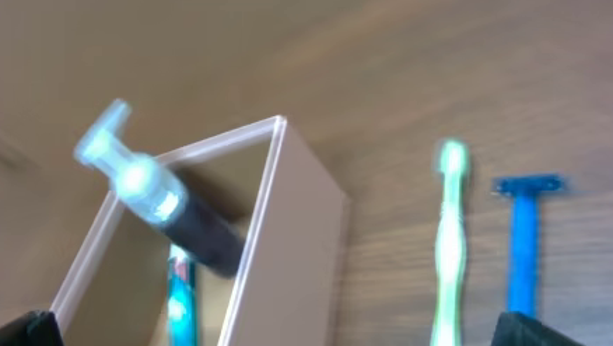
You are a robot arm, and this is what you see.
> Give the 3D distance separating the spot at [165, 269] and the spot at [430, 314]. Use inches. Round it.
10 inches.
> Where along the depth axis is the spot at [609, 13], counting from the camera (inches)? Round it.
15 inches.
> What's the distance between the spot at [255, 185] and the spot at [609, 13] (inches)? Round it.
13 inches.
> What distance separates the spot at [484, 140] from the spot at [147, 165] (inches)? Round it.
10 inches.
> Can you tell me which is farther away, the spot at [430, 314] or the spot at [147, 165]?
The spot at [147, 165].
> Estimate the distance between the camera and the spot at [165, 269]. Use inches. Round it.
17 inches.
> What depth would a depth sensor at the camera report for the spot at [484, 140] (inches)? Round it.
14 inches.
